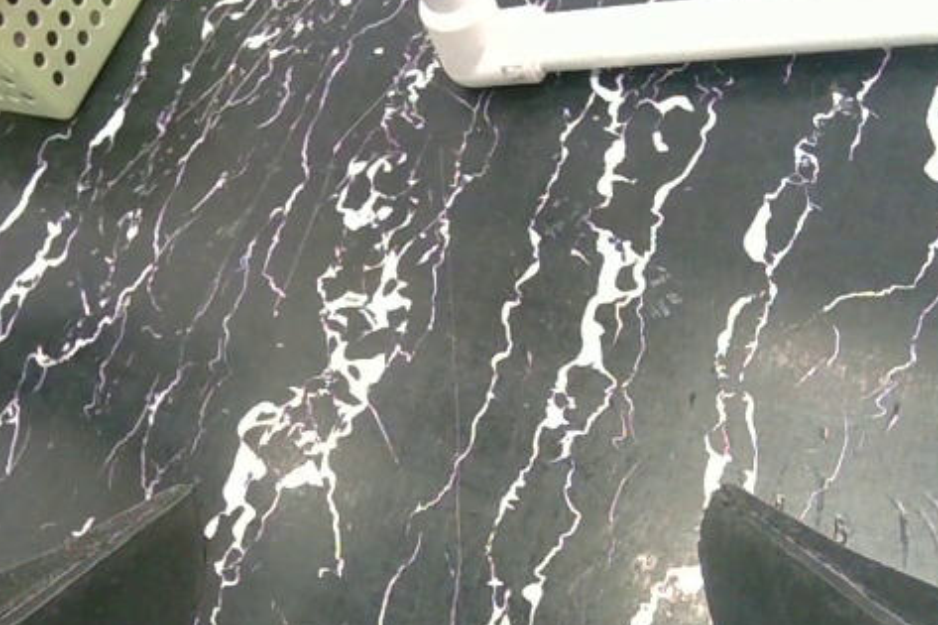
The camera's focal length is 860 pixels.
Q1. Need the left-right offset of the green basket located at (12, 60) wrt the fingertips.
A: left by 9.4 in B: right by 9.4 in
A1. A

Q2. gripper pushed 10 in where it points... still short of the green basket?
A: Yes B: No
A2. A

